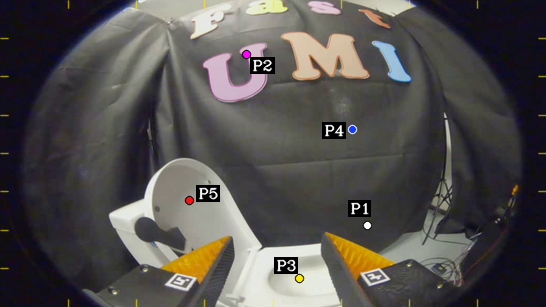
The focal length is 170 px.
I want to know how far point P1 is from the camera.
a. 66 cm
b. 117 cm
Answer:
a. 66 cm
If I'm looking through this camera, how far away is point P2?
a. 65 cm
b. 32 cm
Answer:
a. 65 cm
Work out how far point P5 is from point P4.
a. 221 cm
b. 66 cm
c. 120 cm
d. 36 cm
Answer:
b. 66 cm
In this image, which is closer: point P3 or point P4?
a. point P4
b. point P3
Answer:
b. point P3
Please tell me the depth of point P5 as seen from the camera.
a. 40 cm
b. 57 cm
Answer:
a. 40 cm
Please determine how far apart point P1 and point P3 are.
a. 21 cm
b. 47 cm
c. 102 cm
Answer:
b. 47 cm
